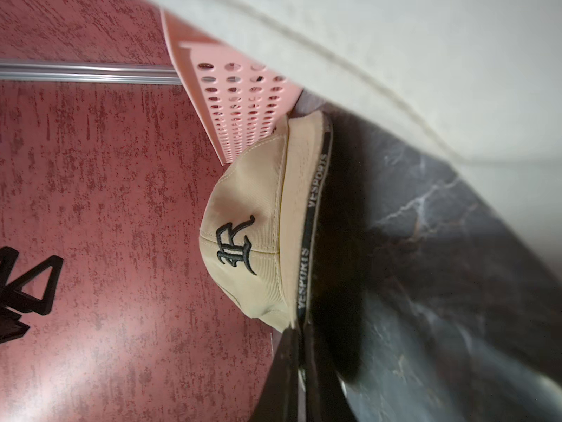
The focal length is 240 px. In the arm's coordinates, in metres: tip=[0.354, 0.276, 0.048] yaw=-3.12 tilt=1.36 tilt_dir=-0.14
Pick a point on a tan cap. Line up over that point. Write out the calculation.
Tan cap: pixel (257, 226)
Spot straight below the gripper: (381, 326)
Offset right in the picture ≈ -0.085 m
Offset up in the picture ≈ 0.014 m
Picture right, in the arm's axes = (cos(yaw), sin(yaw)) = (cos(-3.12), sin(-3.12)) = (-1.000, -0.022)
Picture up, in the arm's axes = (-sin(yaw), cos(yaw)) = (0.022, -1.000)
Move = offset right × picture right + offset up × picture up = -0.085 × (-1.000, -0.022) + 0.014 × (0.022, -1.000) = (0.085, -0.012) m
New position = tip + move = (0.354, 0.276) + (0.085, -0.012) = (0.439, 0.264) m
Length of the move = √(0.085² + (-0.012)²) = 0.086 m
Lined up to begin with (within 0.02 m)? 0.086 ≥ 0.02, so no
